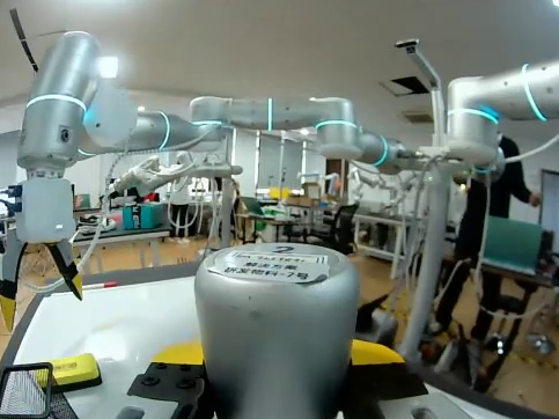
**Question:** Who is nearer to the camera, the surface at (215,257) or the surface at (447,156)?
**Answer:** the surface at (215,257)

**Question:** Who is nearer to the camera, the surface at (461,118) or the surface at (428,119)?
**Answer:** the surface at (461,118)

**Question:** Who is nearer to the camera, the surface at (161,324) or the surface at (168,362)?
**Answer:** the surface at (168,362)

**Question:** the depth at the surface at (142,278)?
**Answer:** 61.8 cm

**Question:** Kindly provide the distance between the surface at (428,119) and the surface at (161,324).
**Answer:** 487.4 cm

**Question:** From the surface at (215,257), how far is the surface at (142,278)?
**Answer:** 68.7 cm

